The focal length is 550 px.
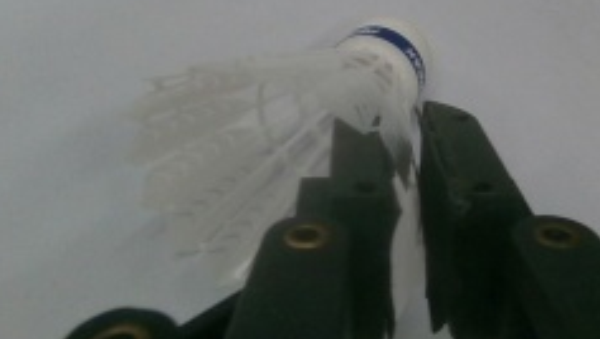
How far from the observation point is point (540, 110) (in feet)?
0.543

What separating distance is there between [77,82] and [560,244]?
0.130 m

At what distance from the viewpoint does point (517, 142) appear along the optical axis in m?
0.159

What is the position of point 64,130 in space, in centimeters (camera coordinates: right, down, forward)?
(-6.0, -1.0, 14.5)

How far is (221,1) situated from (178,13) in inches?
0.55

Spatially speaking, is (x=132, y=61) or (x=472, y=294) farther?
(x=132, y=61)

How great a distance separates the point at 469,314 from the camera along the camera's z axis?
0.248 feet

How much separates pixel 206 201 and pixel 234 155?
13 millimetres

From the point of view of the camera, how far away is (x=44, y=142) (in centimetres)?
14.3

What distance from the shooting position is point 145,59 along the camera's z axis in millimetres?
158

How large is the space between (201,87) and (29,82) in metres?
0.047

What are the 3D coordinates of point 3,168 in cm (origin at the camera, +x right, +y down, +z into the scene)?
(-7.1, -0.1, 13.9)

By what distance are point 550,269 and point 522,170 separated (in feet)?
0.327

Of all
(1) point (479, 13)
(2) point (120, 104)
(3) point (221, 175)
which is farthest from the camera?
(1) point (479, 13)

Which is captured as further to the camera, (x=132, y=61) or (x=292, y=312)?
(x=132, y=61)

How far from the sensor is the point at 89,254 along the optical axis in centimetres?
13.2

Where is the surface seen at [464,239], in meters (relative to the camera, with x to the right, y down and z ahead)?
(0.022, 0.009, 0.071)

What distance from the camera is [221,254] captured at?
118 mm

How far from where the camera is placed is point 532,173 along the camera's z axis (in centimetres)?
15.4

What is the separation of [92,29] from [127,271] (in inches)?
2.89

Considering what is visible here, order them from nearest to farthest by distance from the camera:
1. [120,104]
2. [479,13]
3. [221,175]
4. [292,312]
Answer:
[292,312] < [221,175] < [120,104] < [479,13]

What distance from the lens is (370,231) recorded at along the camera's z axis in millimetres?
77
